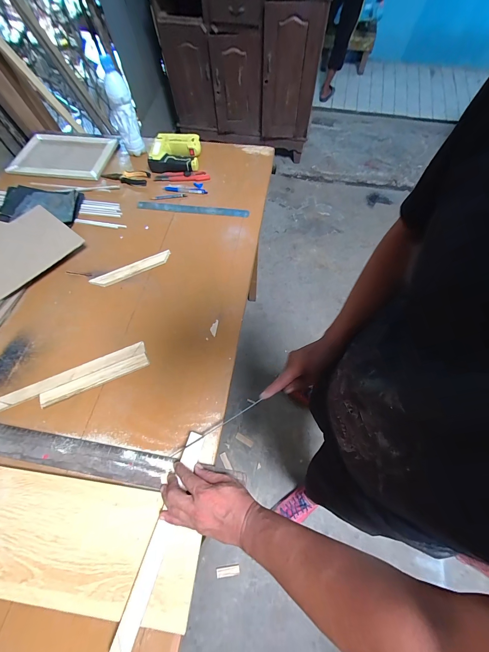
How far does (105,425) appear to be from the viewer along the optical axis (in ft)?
1.64

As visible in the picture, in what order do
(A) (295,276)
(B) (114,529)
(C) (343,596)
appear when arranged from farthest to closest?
(A) (295,276), (B) (114,529), (C) (343,596)

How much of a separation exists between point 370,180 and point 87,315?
2.24 meters

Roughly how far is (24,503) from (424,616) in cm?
54.9

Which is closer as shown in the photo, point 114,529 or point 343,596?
point 343,596

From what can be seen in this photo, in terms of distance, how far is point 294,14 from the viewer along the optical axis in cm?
139.7

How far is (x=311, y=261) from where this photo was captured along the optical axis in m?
1.69

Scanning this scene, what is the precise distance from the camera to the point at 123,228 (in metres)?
0.72

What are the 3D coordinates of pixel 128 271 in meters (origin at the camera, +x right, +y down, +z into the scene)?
(-0.285, -0.133, 0.650)

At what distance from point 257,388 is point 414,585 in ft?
3.64

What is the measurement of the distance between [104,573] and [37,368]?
15.27 inches

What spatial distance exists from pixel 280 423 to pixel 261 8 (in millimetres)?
2151

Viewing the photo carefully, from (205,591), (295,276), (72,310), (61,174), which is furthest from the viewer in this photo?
(295,276)

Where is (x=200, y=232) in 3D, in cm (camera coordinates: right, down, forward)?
(-11.9, -25.6, 72.3)

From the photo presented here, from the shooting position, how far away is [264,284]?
1626 millimetres

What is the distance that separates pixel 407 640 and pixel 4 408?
25.64 inches

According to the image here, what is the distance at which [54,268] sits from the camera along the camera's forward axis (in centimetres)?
63.5

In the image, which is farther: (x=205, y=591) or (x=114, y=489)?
(x=205, y=591)

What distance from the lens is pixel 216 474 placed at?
0.43 meters

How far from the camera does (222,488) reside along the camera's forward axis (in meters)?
0.39

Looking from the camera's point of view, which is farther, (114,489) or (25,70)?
(25,70)

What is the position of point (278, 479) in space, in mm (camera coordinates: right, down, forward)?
(147, 669, 1153)

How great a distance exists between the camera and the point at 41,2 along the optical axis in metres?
1.32
